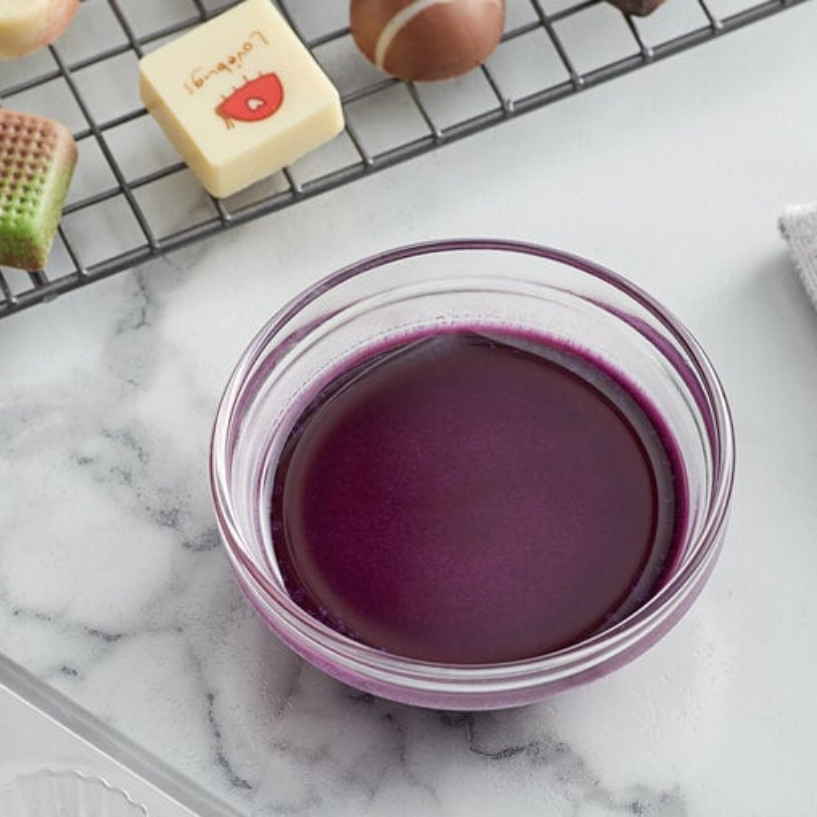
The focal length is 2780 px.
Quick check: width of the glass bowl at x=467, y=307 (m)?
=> Close to 0.077 meters.
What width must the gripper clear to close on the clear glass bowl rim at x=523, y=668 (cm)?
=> About 7.2 centimeters.
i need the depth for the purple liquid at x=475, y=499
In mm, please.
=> Roughly 403 millimeters.
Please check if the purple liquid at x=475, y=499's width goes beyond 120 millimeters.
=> No
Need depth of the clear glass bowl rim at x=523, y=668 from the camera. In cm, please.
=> Roughly 38.1 centimeters from the viewpoint.
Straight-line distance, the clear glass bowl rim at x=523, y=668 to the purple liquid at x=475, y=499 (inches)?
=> I'd say 1.3 inches.
